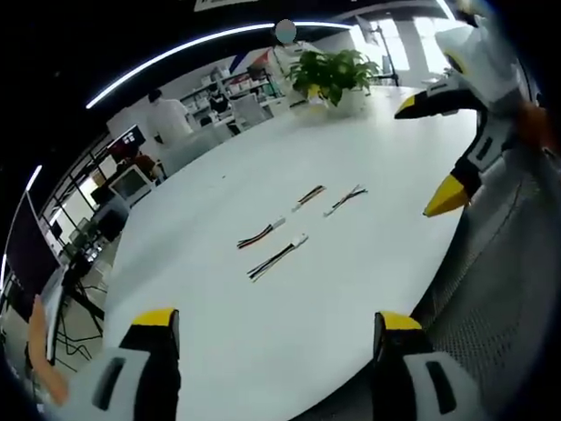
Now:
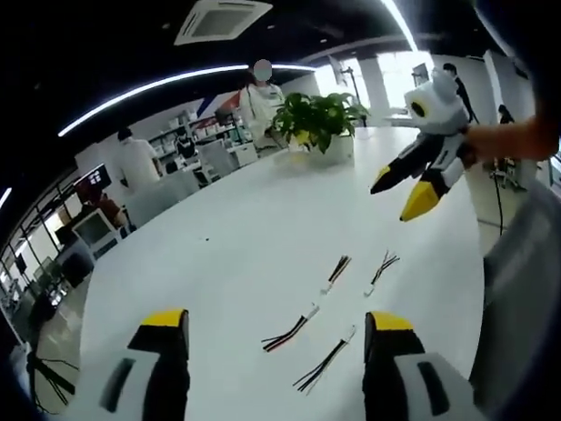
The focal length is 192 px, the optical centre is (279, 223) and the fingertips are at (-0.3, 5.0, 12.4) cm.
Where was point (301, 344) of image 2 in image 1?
[263, 244]
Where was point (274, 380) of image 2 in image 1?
[236, 269]
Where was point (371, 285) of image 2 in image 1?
[332, 208]
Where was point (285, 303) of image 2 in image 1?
[262, 214]
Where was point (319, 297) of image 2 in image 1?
[288, 213]
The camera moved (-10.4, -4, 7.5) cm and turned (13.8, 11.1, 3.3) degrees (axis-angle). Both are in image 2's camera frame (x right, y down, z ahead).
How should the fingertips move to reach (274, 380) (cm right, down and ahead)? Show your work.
Same point in image 1: (236, 269)
Lens distortion: large, but it has little effect on this depth
Corrected for the turn = (236, 269) rotated by (-13.8, -11.1, -3.3) degrees = (193, 332)
Parallax in x = 193 − 274 = -81 px
Pixels from centre = 193 − 279 = -86 px
Depth = (focal length × move right − pixels from centre × move ahead) / parallax = (192 × (-10.4) − (-86) × 7.5) / (-81) = (-1996.8 − (-645)) / (-81) = -1351.8 / (-81) = 16.7 cm
Right of the camera ≈ -0.7 cm
Down from the camera ≈ 18.1 cm
Offset = (right, down, depth) − fingertips = (-0.7, 18.1, 16.7) − (-0.3, 5.0, 12.4) = (-0.4, 13.1, 4.3) cm
Between the fingers? no
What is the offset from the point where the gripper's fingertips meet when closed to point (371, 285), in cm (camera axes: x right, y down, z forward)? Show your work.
Same point in image 1: (332, 208)
Lens distortion: too large to triangulate
Estimated depth ≈ 24.0 cm
Right of the camera ≈ 13.0 cm
Down from the camera ≈ 8.8 cm
Offset = (right, down, depth) − fingertips = (13.0, 8.8, 24.0) − (-0.3, 5.0, 12.4) = (13.3, 3.8, 11.6) cm
Between the fingers? no
